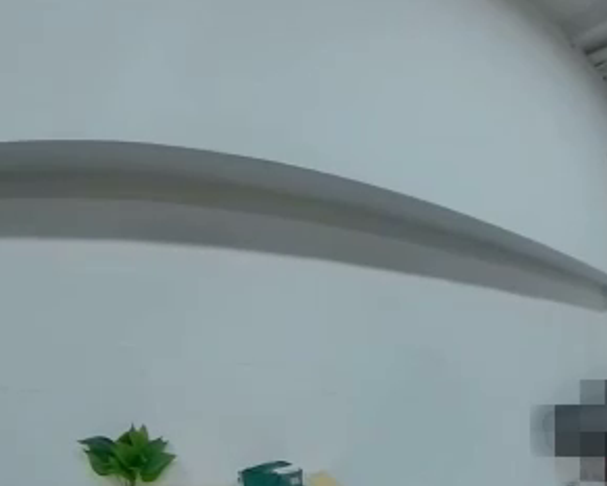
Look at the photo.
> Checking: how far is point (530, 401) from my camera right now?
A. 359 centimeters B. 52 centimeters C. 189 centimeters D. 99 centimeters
D. 99 centimeters
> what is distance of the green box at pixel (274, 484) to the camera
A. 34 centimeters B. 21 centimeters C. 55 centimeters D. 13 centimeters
C. 55 centimeters
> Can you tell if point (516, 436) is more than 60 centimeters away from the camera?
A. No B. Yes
B. Yes
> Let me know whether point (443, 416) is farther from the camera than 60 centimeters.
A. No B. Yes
B. Yes
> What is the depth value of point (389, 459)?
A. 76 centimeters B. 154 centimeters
A. 76 centimeters
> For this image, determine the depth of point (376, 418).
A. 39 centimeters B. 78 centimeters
B. 78 centimeters
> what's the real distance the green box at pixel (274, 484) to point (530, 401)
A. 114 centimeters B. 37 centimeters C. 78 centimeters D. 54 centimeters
A. 114 centimeters
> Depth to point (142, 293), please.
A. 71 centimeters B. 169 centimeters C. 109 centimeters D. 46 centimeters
A. 71 centimeters
